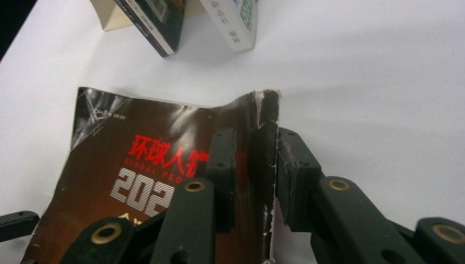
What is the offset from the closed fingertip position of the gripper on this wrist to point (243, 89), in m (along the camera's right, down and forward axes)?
(-0.001, -0.036, 0.053)

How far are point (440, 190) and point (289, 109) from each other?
8.0 centimetres

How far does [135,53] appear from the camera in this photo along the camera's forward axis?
0.243 metres

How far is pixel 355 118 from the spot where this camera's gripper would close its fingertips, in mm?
60

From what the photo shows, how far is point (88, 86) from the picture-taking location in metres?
0.262

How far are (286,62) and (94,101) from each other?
18.7cm

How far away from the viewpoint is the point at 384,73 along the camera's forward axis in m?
0.128

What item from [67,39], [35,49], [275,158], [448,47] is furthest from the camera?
[35,49]

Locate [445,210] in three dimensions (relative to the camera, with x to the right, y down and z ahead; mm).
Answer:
(88, 32, 98)

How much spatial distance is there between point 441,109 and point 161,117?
171mm

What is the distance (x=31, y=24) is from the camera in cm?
43.7

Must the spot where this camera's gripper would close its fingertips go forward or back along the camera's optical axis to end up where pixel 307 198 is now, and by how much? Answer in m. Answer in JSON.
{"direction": "back", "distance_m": 0.037}

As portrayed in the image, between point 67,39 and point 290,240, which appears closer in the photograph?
point 290,240

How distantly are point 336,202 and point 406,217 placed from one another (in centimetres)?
6.6

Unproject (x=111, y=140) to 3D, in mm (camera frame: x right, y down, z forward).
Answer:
(-104, 7, 205)

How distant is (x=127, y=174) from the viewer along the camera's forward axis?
0.181 meters

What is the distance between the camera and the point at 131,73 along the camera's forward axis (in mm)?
233

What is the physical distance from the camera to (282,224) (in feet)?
0.400

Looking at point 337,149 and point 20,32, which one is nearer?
point 337,149

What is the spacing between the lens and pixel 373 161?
0.115 metres

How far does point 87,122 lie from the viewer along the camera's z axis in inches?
8.98

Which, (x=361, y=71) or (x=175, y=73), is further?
(x=175, y=73)

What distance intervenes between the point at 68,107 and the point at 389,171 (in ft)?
0.992

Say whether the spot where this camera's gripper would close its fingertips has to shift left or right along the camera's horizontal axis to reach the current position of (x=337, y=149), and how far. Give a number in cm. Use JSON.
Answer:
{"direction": "right", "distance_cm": 4.7}

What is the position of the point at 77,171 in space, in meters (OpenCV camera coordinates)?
(-0.136, 0.035, 0.208)

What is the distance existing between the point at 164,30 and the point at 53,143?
172 mm

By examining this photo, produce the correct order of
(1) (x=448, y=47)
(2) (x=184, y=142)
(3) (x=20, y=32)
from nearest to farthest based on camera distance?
1. (1) (x=448, y=47)
2. (2) (x=184, y=142)
3. (3) (x=20, y=32)
